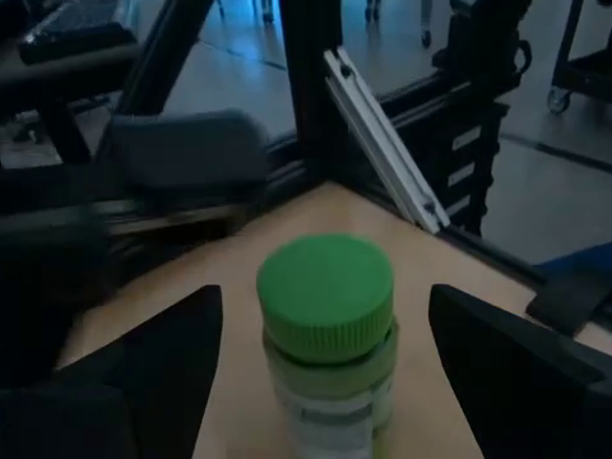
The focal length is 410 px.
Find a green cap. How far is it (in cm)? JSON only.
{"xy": [325, 286], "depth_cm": 12.3}
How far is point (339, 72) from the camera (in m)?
0.293
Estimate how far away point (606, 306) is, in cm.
21.3
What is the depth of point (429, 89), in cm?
43.7
